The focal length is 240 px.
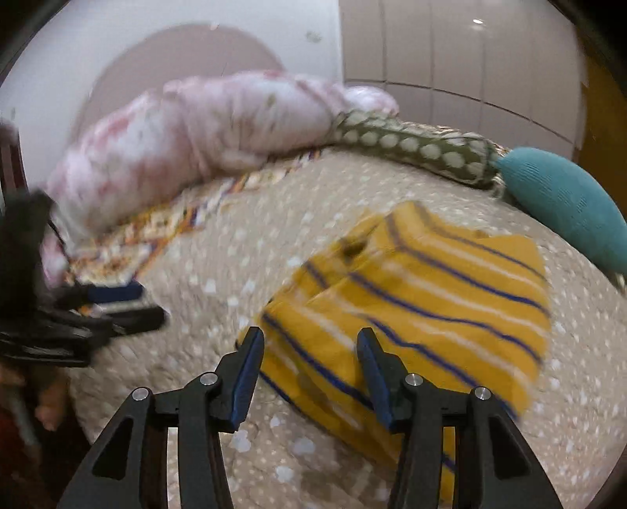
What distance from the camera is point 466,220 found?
33.9 centimetres

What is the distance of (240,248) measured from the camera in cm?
31.4

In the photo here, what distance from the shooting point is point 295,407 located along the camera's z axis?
6.40 inches

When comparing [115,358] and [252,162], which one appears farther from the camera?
[252,162]

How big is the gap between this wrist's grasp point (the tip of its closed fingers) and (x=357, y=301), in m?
0.06

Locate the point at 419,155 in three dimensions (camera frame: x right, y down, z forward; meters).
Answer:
(0.246, -0.253, 0.455)

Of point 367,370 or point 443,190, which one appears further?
point 443,190

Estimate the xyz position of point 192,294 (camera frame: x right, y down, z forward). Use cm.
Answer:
(-13.6, 3.0, 25.6)

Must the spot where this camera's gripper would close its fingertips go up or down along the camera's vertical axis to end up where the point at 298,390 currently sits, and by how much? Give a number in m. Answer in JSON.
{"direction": "down", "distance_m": 0.050}

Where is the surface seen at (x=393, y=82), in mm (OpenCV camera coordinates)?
(725, -1606, 1518)

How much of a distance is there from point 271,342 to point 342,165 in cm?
46.9

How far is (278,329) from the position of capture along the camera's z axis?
0.544ft

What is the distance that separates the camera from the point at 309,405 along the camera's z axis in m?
0.15

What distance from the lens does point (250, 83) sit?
0.43 m

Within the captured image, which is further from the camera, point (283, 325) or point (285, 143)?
point (285, 143)

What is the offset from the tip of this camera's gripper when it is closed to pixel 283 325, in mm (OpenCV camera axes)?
(-19, 3, 34)

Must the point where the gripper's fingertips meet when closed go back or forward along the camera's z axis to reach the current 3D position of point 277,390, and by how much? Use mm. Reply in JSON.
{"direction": "forward", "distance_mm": 37}

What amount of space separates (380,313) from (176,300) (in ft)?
0.73

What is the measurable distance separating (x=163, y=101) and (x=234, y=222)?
0.35m

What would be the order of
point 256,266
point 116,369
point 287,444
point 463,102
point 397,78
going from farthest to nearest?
1. point 397,78
2. point 463,102
3. point 256,266
4. point 116,369
5. point 287,444

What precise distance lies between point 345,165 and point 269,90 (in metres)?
0.26

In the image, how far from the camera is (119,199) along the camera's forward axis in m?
0.36

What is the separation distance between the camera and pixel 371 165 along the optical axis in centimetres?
51.9

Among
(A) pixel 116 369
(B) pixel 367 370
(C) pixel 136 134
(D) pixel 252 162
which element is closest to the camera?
(B) pixel 367 370

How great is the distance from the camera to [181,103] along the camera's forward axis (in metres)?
0.36

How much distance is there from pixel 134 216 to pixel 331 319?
0.49m

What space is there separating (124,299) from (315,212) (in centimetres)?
29.2
